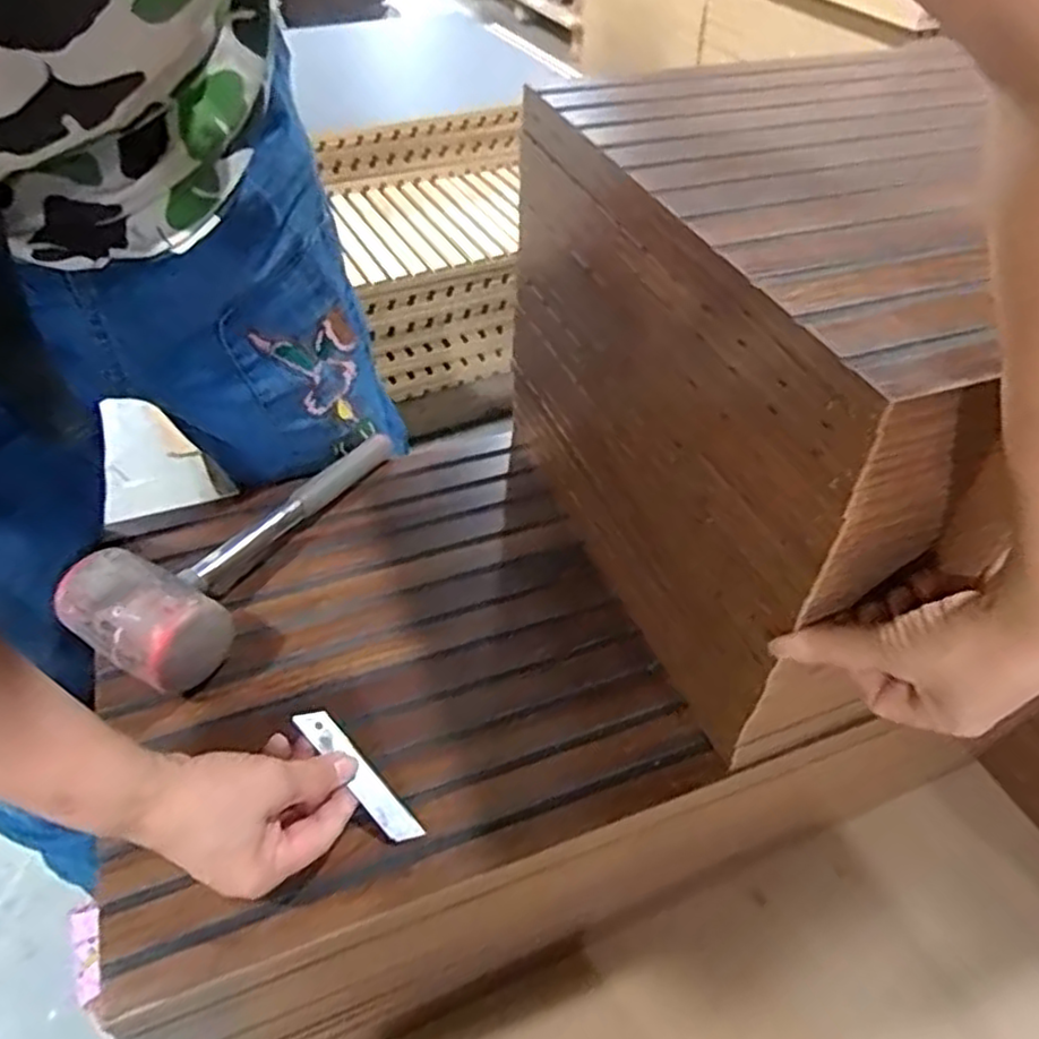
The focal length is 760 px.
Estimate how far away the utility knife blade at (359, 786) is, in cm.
45.8
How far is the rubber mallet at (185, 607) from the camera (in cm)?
58.7
